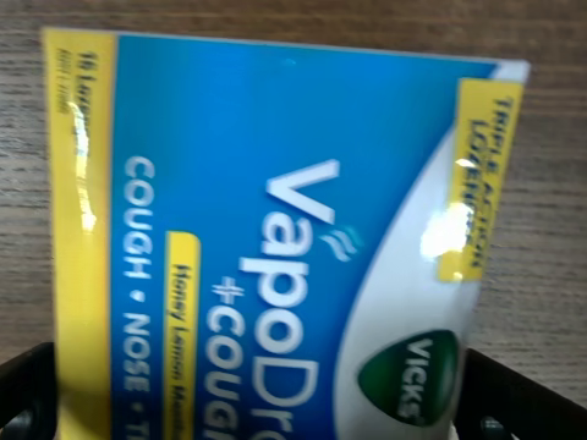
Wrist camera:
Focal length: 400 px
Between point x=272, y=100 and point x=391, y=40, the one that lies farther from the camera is point x=391, y=40.
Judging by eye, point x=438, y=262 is 7.5 centimetres from the camera.
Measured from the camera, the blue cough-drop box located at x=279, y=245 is 7.3 centimetres away.
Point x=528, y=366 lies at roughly 11.8 centimetres from the camera.
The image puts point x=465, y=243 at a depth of 7.5 centimetres.
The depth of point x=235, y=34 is 9.4 centimetres.
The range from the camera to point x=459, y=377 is 8.2 centimetres.
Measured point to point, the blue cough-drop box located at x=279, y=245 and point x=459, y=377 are 4.6 centimetres apart.
